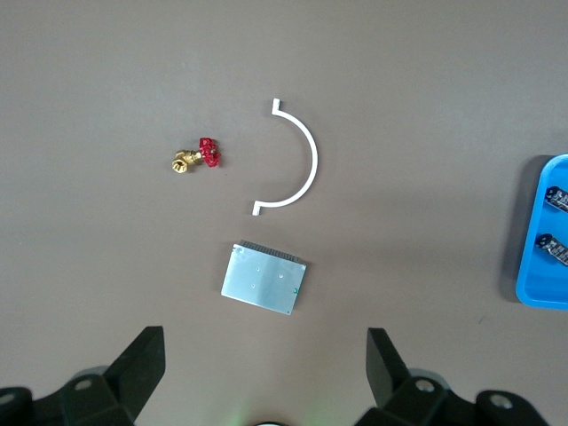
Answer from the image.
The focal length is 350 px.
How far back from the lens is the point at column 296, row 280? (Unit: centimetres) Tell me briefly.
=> Its depth is about 60.1 centimetres.
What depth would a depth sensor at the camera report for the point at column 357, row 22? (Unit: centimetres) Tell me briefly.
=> I'd say 54.9 centimetres.
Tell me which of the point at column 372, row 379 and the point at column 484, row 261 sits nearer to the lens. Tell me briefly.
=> The point at column 372, row 379.
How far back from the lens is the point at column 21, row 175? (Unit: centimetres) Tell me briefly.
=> Estimated at 62.7 centimetres.
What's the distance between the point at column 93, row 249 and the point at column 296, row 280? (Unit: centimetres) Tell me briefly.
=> 39.0 centimetres or so.
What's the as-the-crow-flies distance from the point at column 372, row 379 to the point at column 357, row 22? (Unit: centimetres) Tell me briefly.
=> I'd say 56.3 centimetres.
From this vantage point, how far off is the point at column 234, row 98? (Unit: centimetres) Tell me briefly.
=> The camera is 58.2 centimetres from the point at column 234, row 98.
